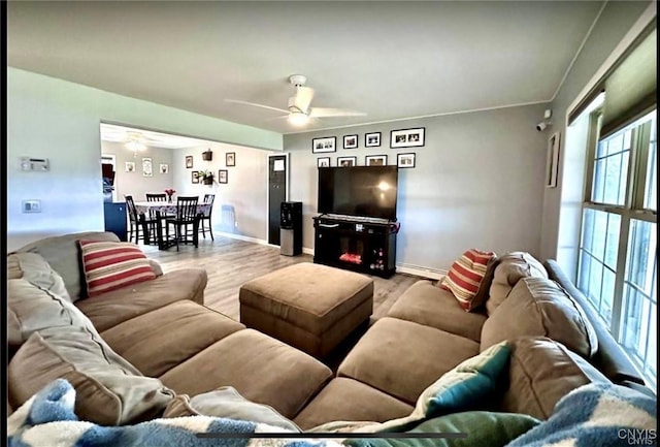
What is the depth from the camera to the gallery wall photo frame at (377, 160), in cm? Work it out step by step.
Edge pixels: (365, 160), (387, 160)
Real span across the line of sight ≈ 31.0 cm
Span in pixels = 387 - 365 = 22 px
Focal length ≈ 280 px
Distance = focal length · real span / span in pixels = 280 · 31.0 / 22 = 394.5 cm
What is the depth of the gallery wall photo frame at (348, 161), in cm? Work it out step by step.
Edge pixels: (337, 161), (356, 161)
Real span across the line of sight ≈ 28.9 cm
Span in pixels = 356 - 337 = 19 px
Distance = focal length · real span / span in pixels = 280 · 28.9 / 19 = 425.9 cm
